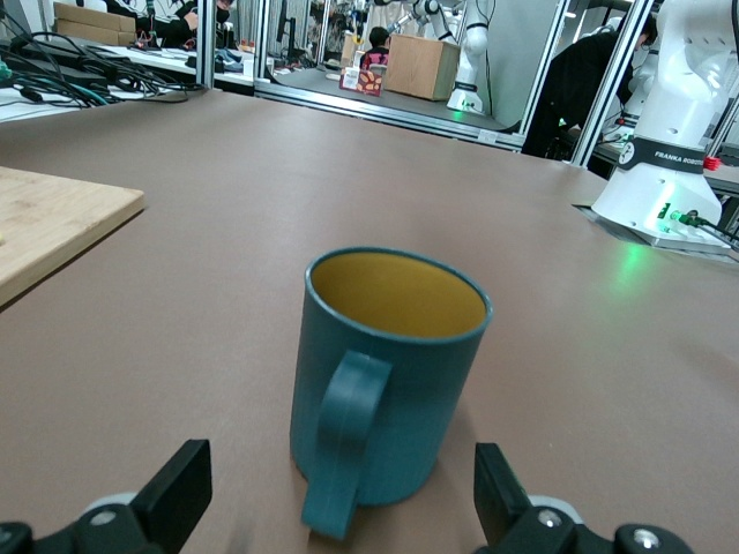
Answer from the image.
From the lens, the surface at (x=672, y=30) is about 68.7 centimetres away.
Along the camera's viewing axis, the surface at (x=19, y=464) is 18.6 centimetres out.
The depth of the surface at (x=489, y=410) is 27.5 centimetres.
